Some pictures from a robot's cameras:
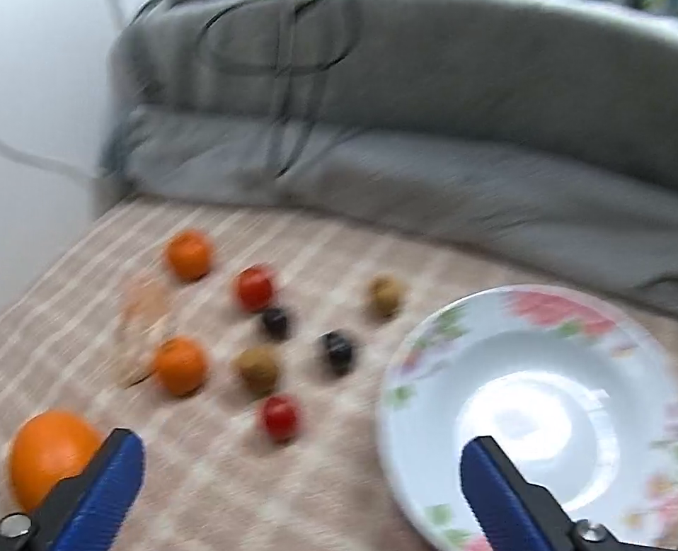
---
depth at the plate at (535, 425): 22.1 cm
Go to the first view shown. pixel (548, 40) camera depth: 25.7 cm
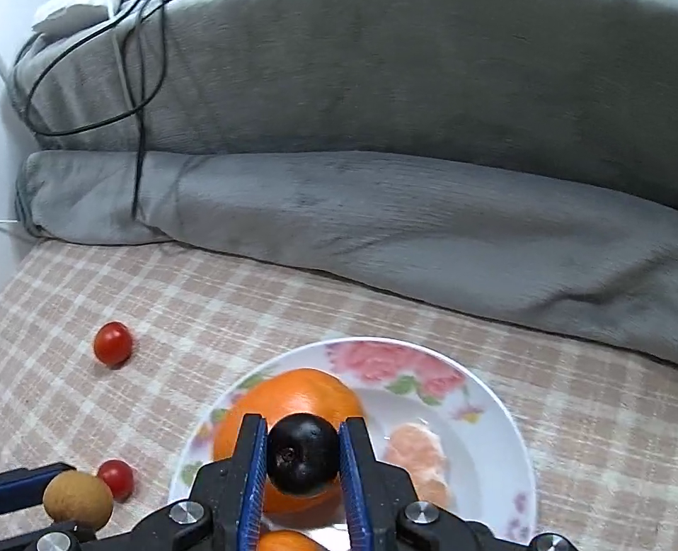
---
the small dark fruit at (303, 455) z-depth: 11.2 cm
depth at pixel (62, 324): 34.3 cm
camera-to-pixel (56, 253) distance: 42.3 cm
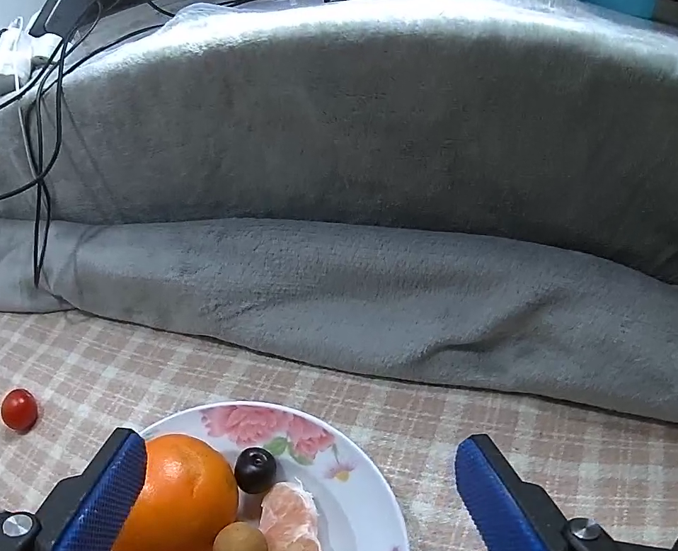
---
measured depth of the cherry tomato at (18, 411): 25.1 cm
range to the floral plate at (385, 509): 17.9 cm
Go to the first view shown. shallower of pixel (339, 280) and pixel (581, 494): Pixel (581, 494)
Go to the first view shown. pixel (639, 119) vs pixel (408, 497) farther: Pixel (639, 119)
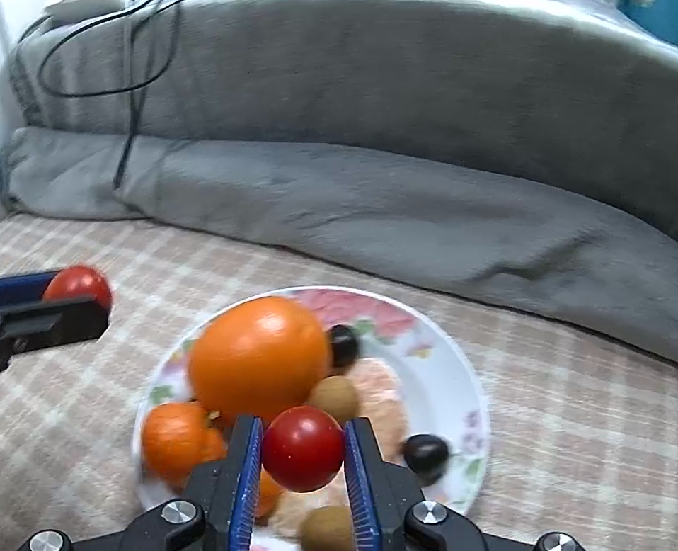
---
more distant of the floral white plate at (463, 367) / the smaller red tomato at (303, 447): The floral white plate
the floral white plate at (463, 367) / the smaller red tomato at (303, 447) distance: 13.7 cm
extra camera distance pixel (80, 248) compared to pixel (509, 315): 7.7 cm
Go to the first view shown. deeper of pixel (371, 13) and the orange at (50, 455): Pixel (371, 13)
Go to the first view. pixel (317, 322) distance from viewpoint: 30.3 cm
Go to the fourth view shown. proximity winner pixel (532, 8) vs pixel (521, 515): Pixel (521, 515)
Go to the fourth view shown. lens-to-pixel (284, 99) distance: 32.5 cm
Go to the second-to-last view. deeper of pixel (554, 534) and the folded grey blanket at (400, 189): The folded grey blanket at (400, 189)
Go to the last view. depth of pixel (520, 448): 21.9 cm
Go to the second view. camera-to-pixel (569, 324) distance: 23.8 cm
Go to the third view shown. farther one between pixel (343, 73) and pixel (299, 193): Pixel (299, 193)
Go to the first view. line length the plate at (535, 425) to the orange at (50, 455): 26.4 cm
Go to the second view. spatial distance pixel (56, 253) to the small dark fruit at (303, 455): 44.7 cm
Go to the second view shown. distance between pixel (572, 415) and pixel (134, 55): 39.6 cm
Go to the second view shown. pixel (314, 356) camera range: 23.6 cm
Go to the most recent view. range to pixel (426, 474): 18.2 cm
